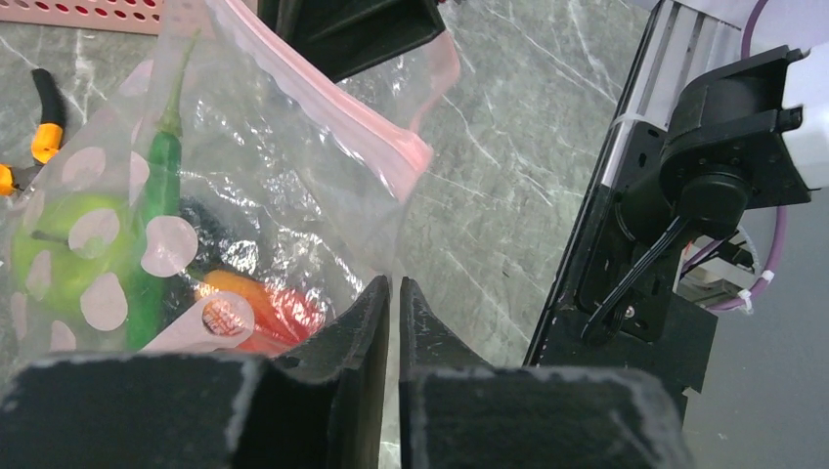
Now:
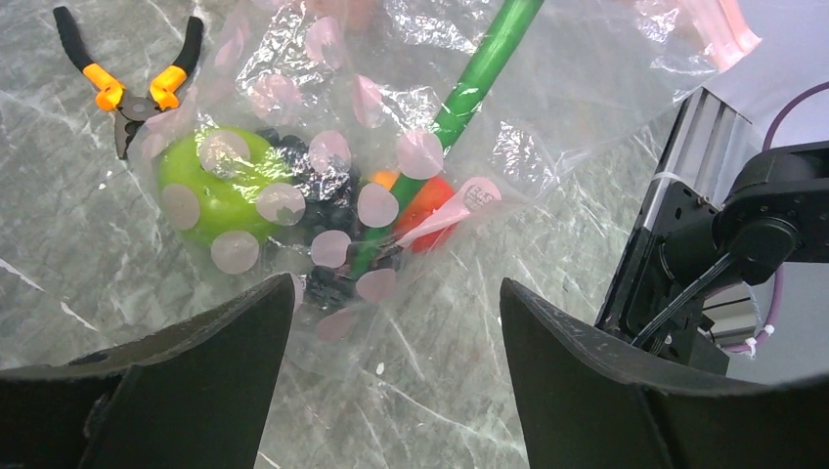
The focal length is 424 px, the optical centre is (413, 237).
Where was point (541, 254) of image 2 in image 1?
[474, 240]
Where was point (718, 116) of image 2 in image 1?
[695, 31]
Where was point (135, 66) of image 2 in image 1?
[21, 135]
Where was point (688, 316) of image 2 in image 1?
[659, 279]
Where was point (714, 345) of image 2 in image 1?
[696, 305]
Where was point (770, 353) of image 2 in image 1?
[773, 302]
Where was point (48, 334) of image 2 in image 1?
out of view
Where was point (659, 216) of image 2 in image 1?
[620, 167]
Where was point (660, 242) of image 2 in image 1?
[617, 201]
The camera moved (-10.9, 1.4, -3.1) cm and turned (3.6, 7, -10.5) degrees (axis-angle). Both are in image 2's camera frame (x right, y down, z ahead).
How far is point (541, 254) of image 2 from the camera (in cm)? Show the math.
Match in image 1: (474, 240)
Lens distortion: small
Without the rotation = (474, 240) rotated by (-3.6, -7, 10.5) degrees = (418, 273)
Parallax in x = 418 - 541 = -123 px
Pixels from centre = 418 - 413 = 5 px
Depth = (focal length × move right - pixels from centre × move ahead) / parallax = (424 × (-10.9) - 5 × (-3.1)) / (-123) = (-4621.6 - (-15.5)) / (-123) = -4606.1 / (-123) = 37.4 cm
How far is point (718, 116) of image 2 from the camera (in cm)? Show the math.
Match in image 1: (695, 31)
Lens distortion: small
Without the rotation = (695, 31) rotated by (-3.6, -7, 10.5) degrees = (647, 121)
Parallax in x = 647 - 718 = -71 px
Pixels from centre = 647 - 413 = 234 px
Depth = (focal length × move right - pixels from centre × move ahead) / parallax = (424 × (-10.9) - 234 × (-3.1)) / (-71) = (-4621.6 - (-725.4)) / (-71) = -3896.2 / (-71) = 54.9 cm
